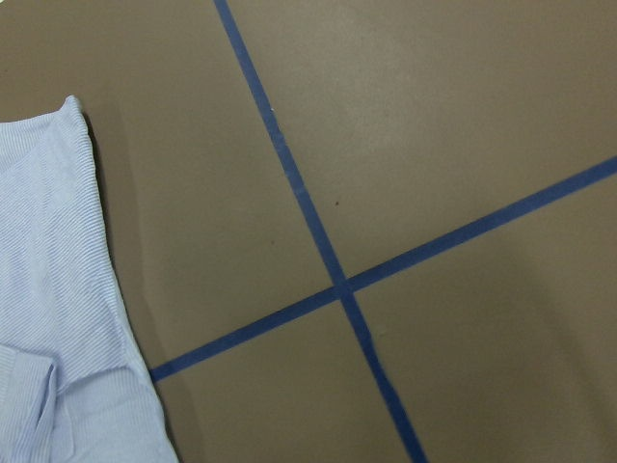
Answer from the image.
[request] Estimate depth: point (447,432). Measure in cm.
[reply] 27.1
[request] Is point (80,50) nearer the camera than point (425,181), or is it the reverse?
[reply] point (425,181)
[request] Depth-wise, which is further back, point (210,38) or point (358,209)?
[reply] point (210,38)
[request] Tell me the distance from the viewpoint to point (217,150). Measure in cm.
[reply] 35.0
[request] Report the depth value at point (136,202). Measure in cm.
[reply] 35.9
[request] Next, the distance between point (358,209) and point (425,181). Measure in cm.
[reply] 5.0
